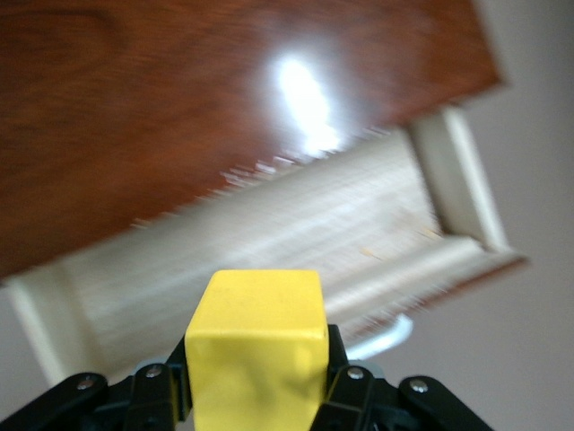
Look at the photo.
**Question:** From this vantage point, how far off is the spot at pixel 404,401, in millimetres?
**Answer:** About 104 mm.

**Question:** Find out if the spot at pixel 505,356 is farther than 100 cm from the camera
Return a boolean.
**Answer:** False

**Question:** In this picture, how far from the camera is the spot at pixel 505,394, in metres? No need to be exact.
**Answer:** About 0.43 m.

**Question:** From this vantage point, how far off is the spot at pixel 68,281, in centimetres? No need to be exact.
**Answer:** About 29 cm.

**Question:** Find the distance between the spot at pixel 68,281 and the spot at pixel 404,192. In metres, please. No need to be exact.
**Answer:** About 0.30 m.

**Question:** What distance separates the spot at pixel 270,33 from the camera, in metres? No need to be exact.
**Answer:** About 0.20 m.

